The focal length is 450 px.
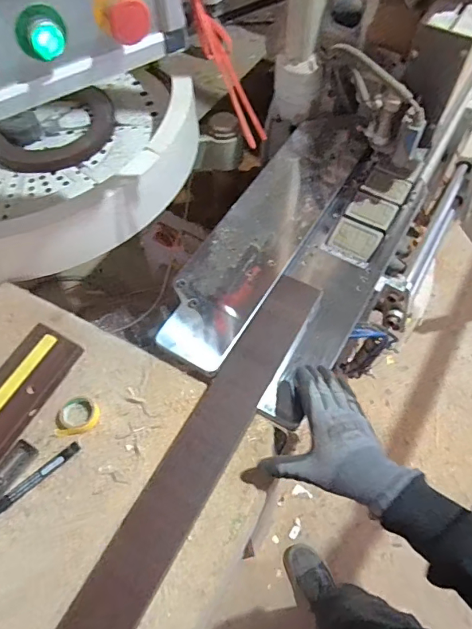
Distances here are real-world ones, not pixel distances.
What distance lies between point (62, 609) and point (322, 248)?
1.969 feet

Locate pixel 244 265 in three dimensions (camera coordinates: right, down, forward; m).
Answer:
(0.014, -0.074, 0.695)

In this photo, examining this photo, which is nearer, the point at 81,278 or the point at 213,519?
the point at 213,519

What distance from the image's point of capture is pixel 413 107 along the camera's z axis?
25.94 inches

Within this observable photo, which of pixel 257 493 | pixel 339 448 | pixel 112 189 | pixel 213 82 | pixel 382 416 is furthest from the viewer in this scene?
pixel 213 82

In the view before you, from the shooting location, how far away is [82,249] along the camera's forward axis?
717 mm

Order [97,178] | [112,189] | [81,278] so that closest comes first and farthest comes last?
[112,189] < [97,178] < [81,278]

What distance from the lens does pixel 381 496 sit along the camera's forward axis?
0.456 m

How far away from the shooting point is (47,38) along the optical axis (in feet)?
1.310

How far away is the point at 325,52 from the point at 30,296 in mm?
640

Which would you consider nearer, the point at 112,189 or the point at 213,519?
the point at 213,519

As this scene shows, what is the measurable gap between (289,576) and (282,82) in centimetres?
131.4

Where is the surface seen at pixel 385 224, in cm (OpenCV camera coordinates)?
(25.3, -15.2, 76.9)

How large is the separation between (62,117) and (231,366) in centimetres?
63.5

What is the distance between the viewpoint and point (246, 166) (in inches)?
52.05

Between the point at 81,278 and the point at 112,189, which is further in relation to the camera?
the point at 81,278

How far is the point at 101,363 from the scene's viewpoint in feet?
2.105

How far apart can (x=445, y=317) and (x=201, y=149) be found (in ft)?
4.172

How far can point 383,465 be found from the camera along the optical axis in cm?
48.6

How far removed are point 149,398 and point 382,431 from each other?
1.148m

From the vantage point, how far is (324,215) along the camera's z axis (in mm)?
768

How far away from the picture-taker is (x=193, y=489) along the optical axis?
1.793 feet

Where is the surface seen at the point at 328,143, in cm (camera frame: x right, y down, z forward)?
(19.3, -35.5, 94.9)
